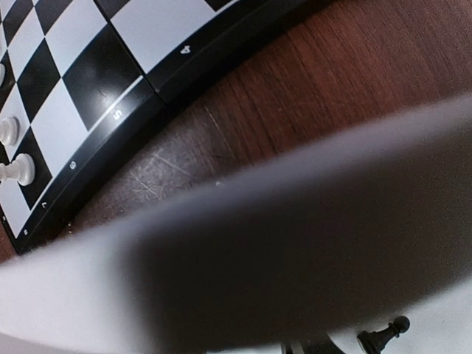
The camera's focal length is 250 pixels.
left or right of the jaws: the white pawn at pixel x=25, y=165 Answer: left
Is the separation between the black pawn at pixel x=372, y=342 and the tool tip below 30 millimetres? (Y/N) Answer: N
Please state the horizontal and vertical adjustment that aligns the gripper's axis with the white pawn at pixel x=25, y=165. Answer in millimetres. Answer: 104 millimetres to the left and 55 millimetres up
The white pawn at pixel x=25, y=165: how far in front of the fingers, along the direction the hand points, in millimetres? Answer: 21 millimetres
